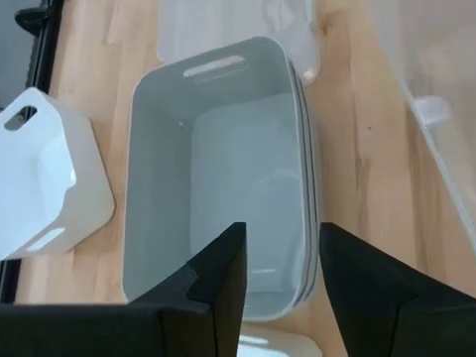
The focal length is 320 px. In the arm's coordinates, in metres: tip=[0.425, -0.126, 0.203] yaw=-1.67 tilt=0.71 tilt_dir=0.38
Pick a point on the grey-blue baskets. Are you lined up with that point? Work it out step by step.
Grey-blue baskets: at (222, 178)
Going straight down, the gripper lands at: (349, 257)
Offset right in the picture: about -0.116 m
Offset up in the picture: about 0.079 m
Picture right, in the arm's axes = (cos(yaw), sin(yaw)) = (cos(-1.67), sin(-1.67)) = (-0.099, -0.995)
Picture up, in the arm's axes = (-sin(yaw), cos(yaw)) = (0.995, -0.099)
Move = offset right * picture right + offset up * picture up = -0.116 * (-0.099, -0.995) + 0.079 * (0.995, -0.099) = (0.090, 0.108) m
Target = tip + move = (0.425, -0.126) + (0.090, 0.108) = (0.515, -0.018) m
Length of the move = sqrt(0.090^2 + 0.108^2) = 0.141 m
Lined up (within 0.02 m)? 0.141 >= 0.02, so no
